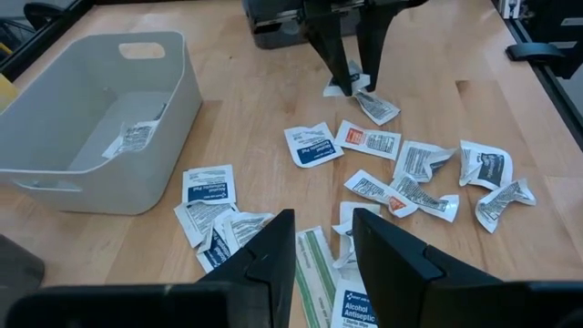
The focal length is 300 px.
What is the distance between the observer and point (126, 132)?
1.078ft

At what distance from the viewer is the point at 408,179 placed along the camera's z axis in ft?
0.872

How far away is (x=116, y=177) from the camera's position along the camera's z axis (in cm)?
23.3

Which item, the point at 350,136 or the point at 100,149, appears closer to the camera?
the point at 350,136

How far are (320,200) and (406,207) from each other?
0.075 meters

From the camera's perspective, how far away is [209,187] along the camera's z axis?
287 millimetres

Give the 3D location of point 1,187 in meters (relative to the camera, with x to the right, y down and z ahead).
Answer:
(-0.321, 0.023, 0.320)

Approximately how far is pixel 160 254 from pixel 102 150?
0.161 meters

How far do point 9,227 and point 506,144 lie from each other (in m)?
0.495

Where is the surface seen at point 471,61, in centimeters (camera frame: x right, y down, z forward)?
(22.5, -13.3, 37.0)

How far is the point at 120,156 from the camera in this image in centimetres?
22.6

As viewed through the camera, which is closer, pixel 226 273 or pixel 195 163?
pixel 226 273

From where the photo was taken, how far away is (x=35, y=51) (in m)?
0.482

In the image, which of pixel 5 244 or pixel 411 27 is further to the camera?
pixel 411 27

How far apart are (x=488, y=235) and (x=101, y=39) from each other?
444mm

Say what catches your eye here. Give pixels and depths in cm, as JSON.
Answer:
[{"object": "green-striped strip", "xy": [313, 268], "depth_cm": 23.3}]

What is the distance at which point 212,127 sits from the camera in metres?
0.344

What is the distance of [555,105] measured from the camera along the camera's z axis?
1.026 ft
